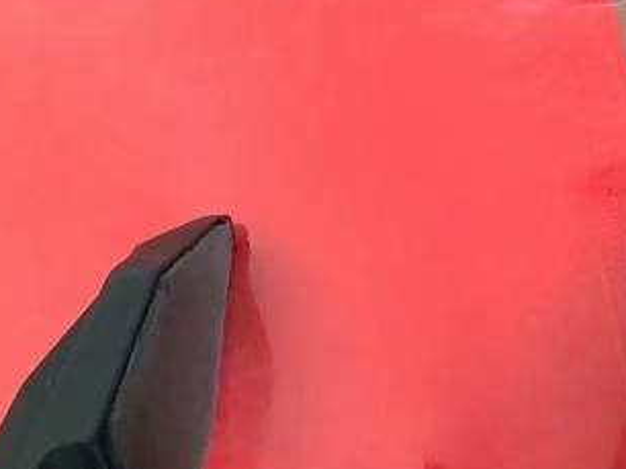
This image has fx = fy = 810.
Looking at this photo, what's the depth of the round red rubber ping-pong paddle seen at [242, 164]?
14.3 centimeters
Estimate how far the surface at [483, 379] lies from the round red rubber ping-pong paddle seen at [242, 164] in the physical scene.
5.5 centimeters
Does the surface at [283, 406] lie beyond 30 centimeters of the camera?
nope
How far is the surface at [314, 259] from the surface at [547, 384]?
4.3 centimeters
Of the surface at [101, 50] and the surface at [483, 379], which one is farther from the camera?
the surface at [101, 50]
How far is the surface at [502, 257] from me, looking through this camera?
13.2 centimeters
